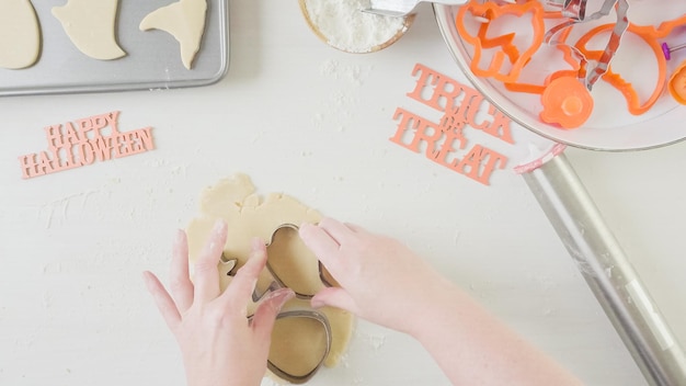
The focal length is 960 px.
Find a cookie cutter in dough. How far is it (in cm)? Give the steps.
Pixel: (278, 277)
Opposite edges: (271, 237), (313, 295)
Apparent size = √((313 - 271)² + (295 - 237)²) = 72 px
True size ≈ 7.8 cm
Depth = focal length · true size / apparent size = 960 · 7.8 / 72 = 104.0 cm
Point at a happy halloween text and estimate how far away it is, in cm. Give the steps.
Pixel: (84, 145)
Opposite edges: (19, 160), (151, 129)
Apparent size = √((151 - 19)² + (160 - 129)²) = 136 px
True size ≈ 14.9 cm
Depth = focal length · true size / apparent size = 960 · 14.9 / 136 = 105.2 cm
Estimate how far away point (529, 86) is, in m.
1.027
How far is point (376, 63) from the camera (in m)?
1.065
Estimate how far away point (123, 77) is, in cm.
103.7
